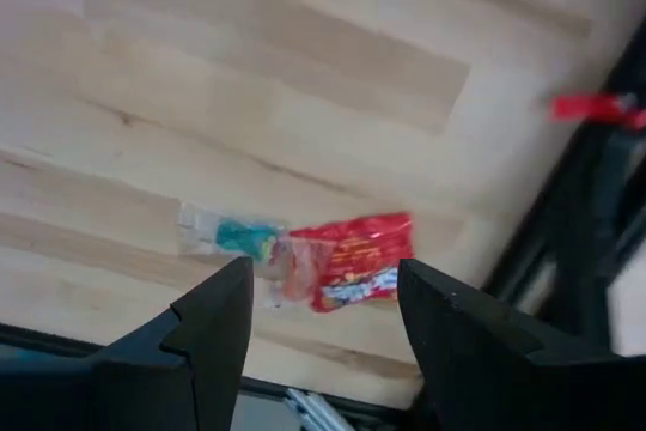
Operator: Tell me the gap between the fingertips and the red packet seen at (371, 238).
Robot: 158 mm
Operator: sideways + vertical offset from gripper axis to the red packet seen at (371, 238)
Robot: right: 38 mm, down: 53 mm
